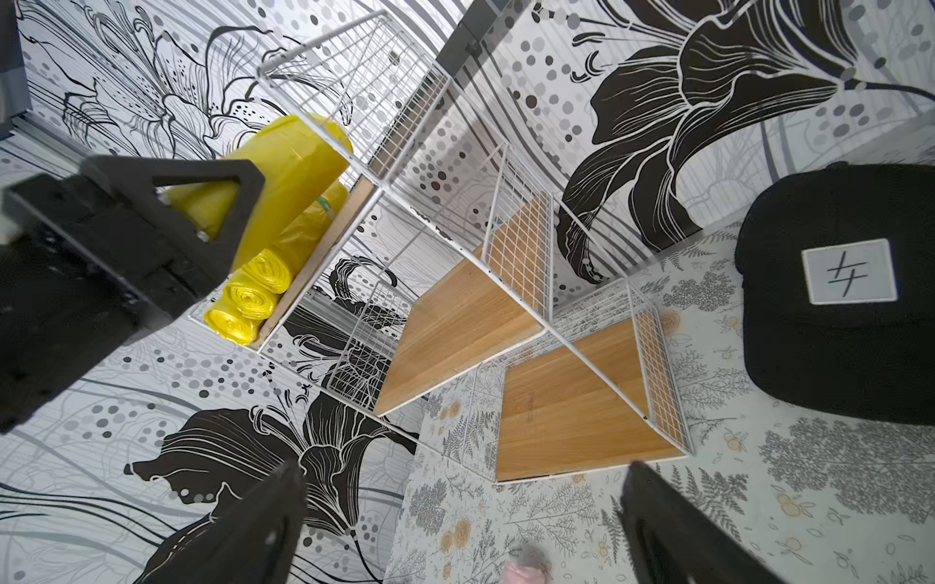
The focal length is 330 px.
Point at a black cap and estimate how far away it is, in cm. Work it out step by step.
Location: (835, 240)
Edge pixels: (835, 165), (835, 412)
Size in the image = 412 - 165 = 247 px
Actual size: about 20.9 cm
Distance = focal length * actual size / size in the image = 330 * 20.9 / 247 = 27.9 cm
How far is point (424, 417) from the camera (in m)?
0.827
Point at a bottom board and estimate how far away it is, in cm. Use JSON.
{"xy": [570, 427], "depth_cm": 47.0}
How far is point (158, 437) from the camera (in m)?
0.552
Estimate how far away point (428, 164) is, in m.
0.533
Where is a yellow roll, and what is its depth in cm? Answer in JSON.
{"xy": [229, 323], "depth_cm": 34.6}
